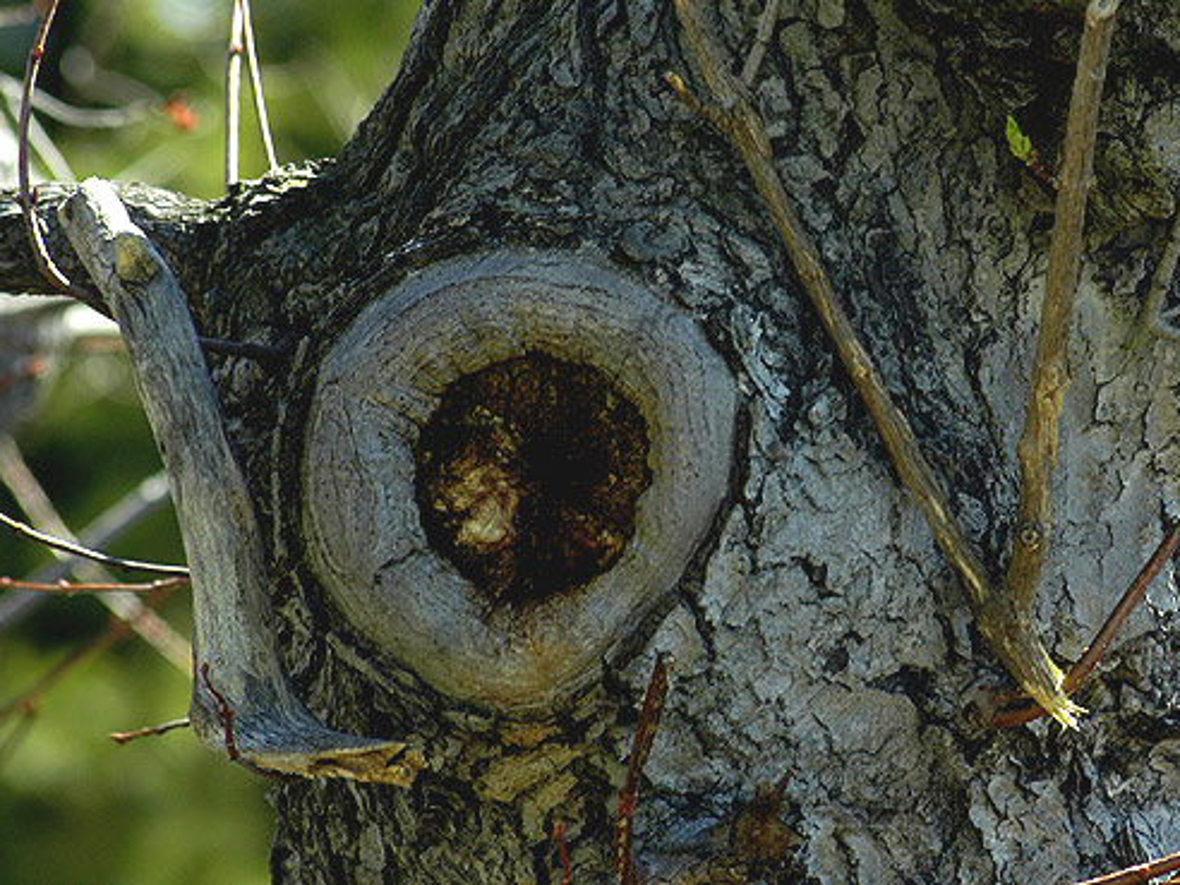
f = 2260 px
The real width of the round knot hole at (531,476) is roughly ten centimetres.
The estimated depth of the round knot hole at (531,476) from the camera is ninety-five centimetres.
The dead branch fragment at (862,368) sits ninety-five centimetres from the camera.
The broken branch stub at (214,516) is at a depth of ninety-four centimetres.
From the dead branch fragment at (862,368) to the broken branch stub at (214,516) it is twenty-eight centimetres.
The width of the raised bark ring at (387,456) is eighteen centimetres.
The overall length of the broken branch stub at (214,516) works out to twenty-six centimetres.
